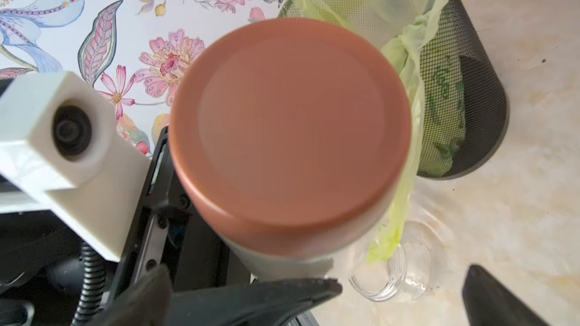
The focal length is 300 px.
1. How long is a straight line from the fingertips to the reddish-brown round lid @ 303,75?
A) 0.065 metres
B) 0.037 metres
A
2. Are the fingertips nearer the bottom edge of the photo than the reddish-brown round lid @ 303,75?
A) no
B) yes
B
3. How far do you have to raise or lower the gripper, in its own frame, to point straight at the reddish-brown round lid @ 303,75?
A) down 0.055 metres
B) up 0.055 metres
B
